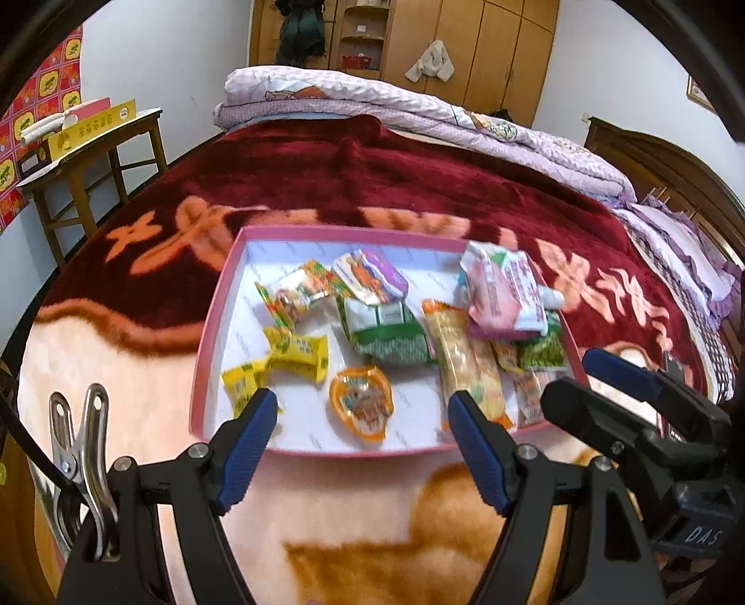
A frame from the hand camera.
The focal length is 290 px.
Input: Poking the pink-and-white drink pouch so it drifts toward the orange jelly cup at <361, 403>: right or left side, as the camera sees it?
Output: right
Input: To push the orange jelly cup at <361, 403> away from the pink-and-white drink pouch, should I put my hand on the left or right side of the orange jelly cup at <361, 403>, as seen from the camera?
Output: right
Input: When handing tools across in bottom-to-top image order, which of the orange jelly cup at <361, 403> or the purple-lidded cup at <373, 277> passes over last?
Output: the purple-lidded cup
